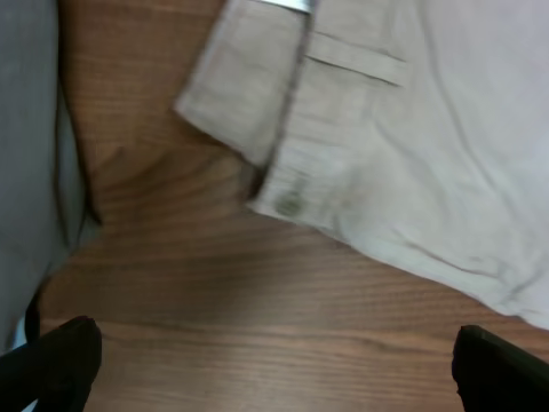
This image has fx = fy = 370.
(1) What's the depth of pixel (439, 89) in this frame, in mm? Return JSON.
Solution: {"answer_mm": 260}
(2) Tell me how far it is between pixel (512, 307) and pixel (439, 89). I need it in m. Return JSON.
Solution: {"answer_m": 0.177}
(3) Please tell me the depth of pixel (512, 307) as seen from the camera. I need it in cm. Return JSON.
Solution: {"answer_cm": 28.4}
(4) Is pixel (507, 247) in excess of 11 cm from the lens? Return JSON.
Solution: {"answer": true}
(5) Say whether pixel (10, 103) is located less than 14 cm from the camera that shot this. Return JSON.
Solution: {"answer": false}
